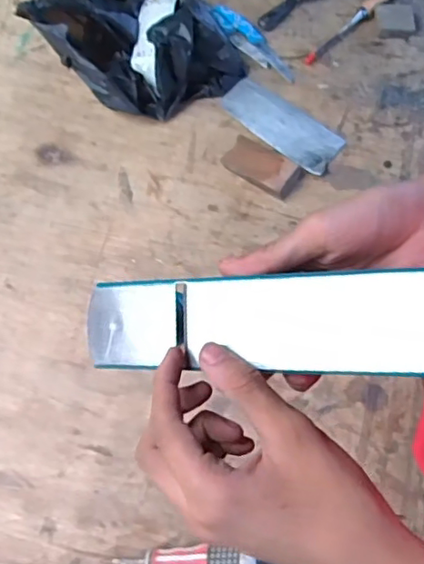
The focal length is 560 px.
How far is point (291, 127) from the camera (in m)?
0.784
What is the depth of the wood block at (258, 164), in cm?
74.9
